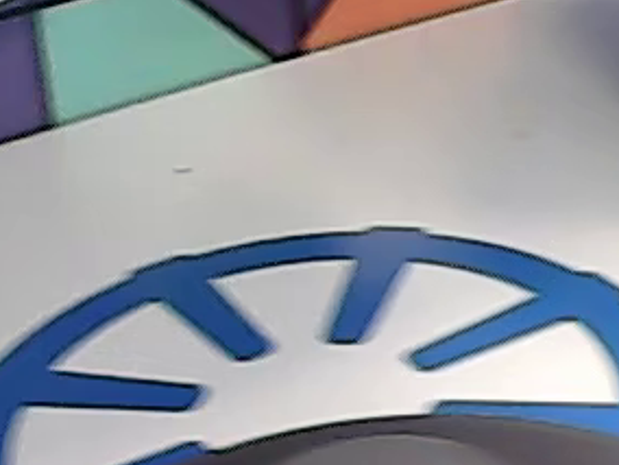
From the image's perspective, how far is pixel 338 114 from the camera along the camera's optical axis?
0.987 feet

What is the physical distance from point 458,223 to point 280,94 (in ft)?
0.260

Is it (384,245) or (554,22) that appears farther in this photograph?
(554,22)

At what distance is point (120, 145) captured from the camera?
0.297 metres

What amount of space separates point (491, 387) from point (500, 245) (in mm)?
45

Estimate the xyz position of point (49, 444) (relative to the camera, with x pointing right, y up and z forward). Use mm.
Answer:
(-36, -29, 199)

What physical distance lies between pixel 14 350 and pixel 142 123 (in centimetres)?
9.3

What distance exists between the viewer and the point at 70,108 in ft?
1.007

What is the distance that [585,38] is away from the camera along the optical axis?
0.328 meters

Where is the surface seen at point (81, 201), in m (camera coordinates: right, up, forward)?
(-0.043, 0.006, 0.273)

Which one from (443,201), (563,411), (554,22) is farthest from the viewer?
(554,22)

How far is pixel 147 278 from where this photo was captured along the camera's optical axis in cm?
24.1

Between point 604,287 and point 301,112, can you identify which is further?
point 301,112

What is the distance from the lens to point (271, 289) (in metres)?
0.234

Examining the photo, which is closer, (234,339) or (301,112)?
(234,339)

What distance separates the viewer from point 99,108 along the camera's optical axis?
31.0cm

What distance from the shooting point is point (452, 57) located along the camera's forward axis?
32.5 cm

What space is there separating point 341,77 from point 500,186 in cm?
7.1

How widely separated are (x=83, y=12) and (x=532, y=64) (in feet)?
0.322

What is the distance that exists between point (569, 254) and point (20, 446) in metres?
0.093

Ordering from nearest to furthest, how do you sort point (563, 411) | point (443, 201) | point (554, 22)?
point (563, 411), point (443, 201), point (554, 22)

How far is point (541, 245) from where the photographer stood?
0.237 m

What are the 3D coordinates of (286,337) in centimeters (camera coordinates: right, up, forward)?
(-0.3, -1.6, 21.8)
